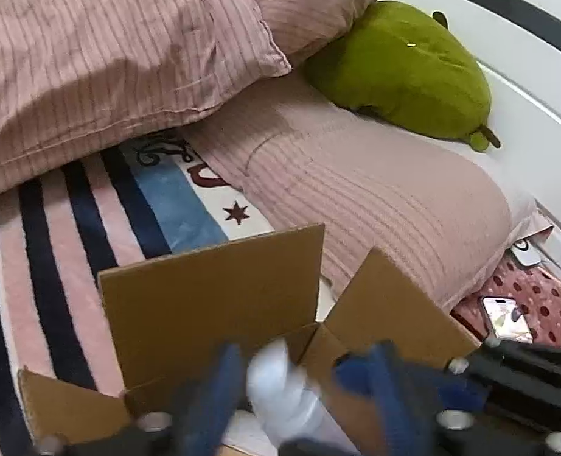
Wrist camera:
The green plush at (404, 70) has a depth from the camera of 52 cm.
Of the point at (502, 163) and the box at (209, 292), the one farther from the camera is the point at (502, 163).
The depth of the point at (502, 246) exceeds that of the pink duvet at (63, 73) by 11 cm.
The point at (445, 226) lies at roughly 39 cm from the camera.
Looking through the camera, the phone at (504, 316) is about 42 cm away.
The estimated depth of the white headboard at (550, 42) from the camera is 47 cm.
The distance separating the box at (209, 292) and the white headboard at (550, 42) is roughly 69 cm.
